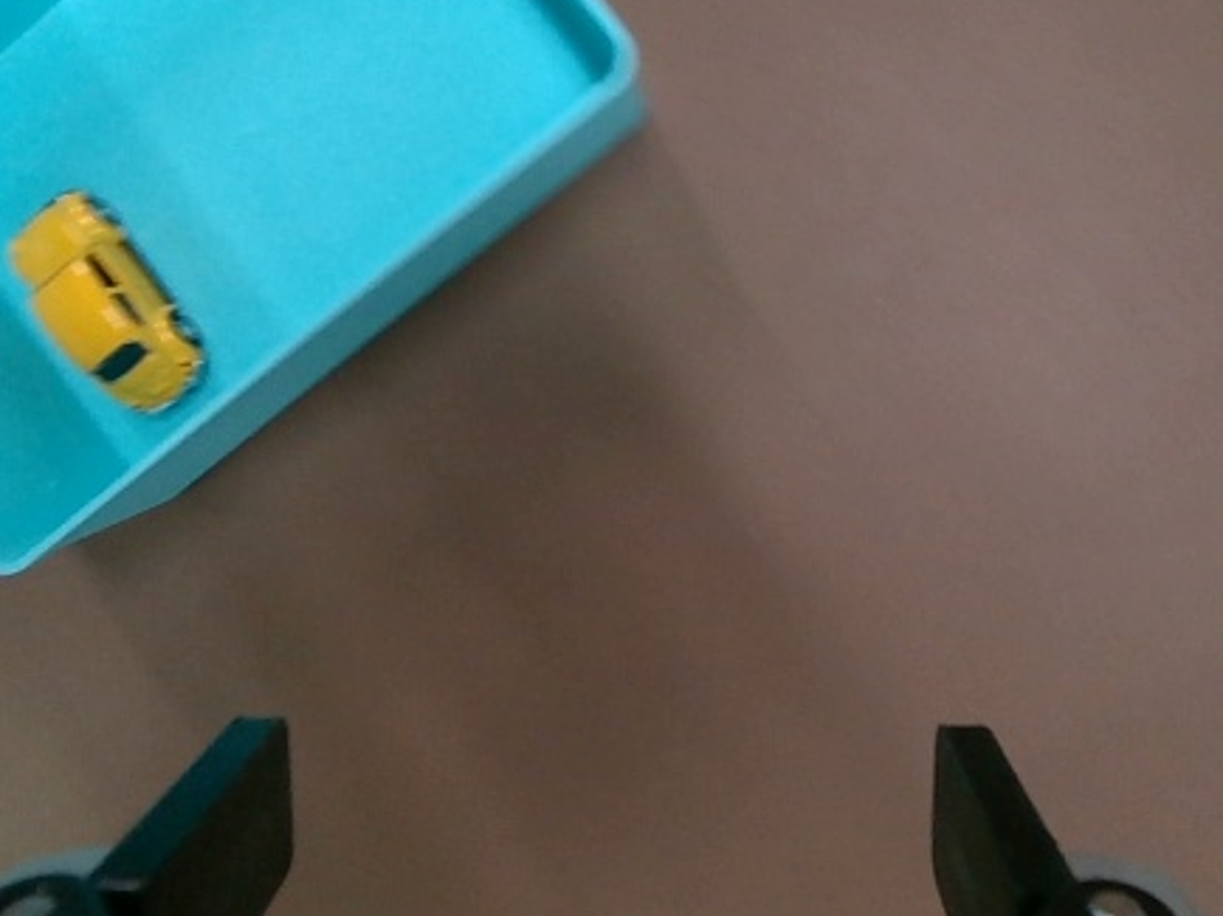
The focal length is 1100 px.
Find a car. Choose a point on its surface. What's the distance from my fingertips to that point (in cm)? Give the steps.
Where the fingertips would meet: pixel (616, 746), depth ≈ 16.4 cm
Car: pixel (108, 302), depth ≈ 48.0 cm
Forward = object depth - fingertip depth = 48.0 - 16.4 = 31.6 cm
Right of the fingertips ≈ -24.4 cm
Down from the fingertips ≈ -7.6 cm
Distance = sqrt(forward^2 + right^2 + down^2) = sqrt(31.6^2 + (-24.4)^2 + (-7.6)^2) = 40.6 cm
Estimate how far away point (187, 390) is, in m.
0.513
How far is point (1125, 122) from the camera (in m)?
0.465
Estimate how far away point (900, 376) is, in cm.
47.9
